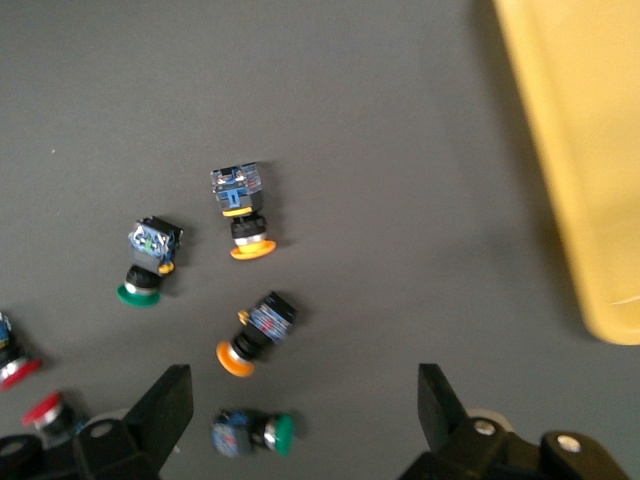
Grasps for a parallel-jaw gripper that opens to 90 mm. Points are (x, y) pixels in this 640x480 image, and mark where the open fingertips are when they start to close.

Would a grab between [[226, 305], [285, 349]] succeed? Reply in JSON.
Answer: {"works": true}

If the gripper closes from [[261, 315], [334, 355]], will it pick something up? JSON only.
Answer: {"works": false, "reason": "finger_hits_object"}

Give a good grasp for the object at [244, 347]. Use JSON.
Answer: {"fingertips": [[230, 307], [281, 346]]}

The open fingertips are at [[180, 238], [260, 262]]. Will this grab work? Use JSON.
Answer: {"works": false, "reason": "slips"}

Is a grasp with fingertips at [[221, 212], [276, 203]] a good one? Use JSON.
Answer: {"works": true}

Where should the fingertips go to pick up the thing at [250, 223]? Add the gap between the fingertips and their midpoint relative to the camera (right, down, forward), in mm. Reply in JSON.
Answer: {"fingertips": [[210, 227], [289, 196]], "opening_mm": 79, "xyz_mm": [-65, -26, 342]}

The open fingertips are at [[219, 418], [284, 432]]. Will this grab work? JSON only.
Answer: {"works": false, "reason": "too_narrow"}

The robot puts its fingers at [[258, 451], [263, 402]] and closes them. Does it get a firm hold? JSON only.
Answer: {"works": true}

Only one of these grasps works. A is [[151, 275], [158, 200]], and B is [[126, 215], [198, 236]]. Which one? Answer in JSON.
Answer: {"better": "B", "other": "blocked"}

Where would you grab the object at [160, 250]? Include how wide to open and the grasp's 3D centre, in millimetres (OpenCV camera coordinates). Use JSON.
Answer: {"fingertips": [[137, 209], [182, 275]], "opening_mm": 74, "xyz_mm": [-152, 2, 362]}

